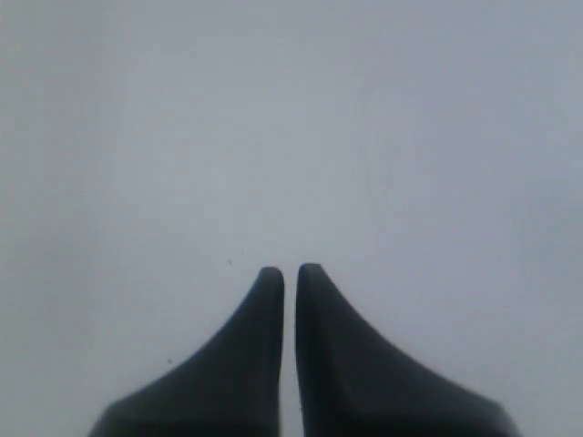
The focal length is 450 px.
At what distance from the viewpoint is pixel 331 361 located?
71mm

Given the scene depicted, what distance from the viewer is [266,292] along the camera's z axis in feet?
0.318

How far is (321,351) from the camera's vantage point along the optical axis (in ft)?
0.253

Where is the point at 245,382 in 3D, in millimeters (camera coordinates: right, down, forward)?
(-6, 25, 62)

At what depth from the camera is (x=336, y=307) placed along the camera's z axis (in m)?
0.092

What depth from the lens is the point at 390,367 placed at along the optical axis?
0.069 m

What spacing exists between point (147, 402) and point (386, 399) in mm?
30

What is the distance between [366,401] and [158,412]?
1.00 inches

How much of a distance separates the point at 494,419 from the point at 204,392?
0.035 metres

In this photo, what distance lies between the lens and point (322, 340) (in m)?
0.079

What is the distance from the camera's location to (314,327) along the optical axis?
8.7 cm

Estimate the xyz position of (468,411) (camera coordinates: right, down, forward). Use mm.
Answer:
(22, 26, 55)

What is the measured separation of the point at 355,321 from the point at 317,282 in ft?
0.064

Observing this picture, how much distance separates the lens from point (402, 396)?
59 millimetres

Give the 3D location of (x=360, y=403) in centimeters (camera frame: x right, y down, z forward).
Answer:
(0.9, 2.6, 5.6)

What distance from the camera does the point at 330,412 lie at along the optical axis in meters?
0.064
